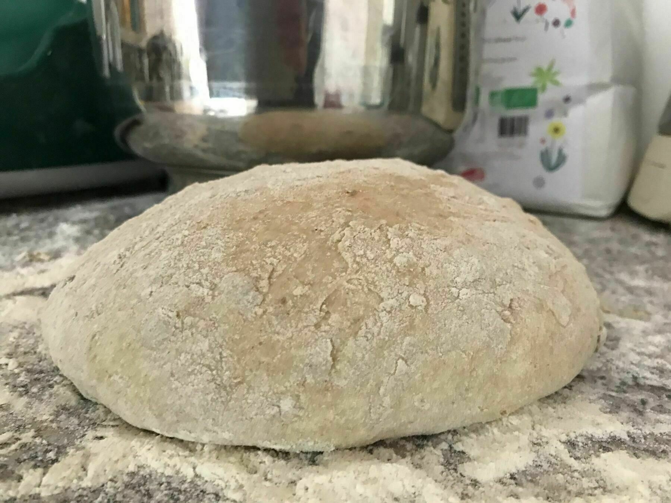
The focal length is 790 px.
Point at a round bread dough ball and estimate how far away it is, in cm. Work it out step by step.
Location: (324, 308)
Endpoints: (42, 320), (598, 300)
Span in the image = √((598 - 42)² + (320 - 300)²) = 556 px
Actual span ≈ 21.5 cm
Distance = focal length × actual span / span in the image = 790 × 21.5 / 556 = 30.5 cm
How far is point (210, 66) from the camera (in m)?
0.408
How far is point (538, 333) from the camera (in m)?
0.311
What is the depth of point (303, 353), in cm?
29.6
